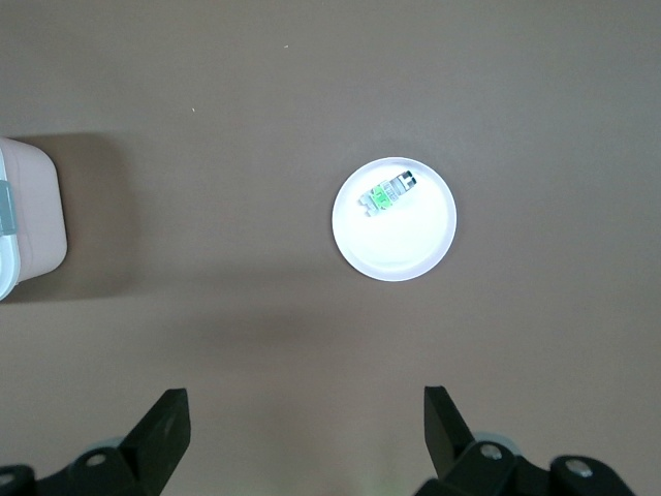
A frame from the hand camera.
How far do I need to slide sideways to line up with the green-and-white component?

right: 8.7 centimetres

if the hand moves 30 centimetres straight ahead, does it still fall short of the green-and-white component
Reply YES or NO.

YES

